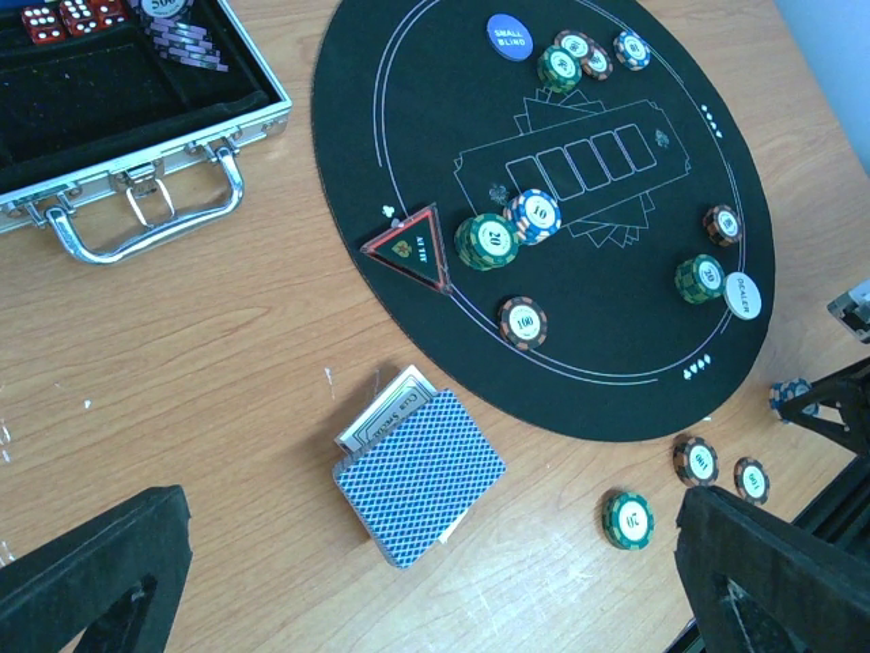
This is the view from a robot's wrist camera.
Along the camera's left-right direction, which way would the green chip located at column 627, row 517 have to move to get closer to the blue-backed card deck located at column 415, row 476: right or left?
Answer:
left
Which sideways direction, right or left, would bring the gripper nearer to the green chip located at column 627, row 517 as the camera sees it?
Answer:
right
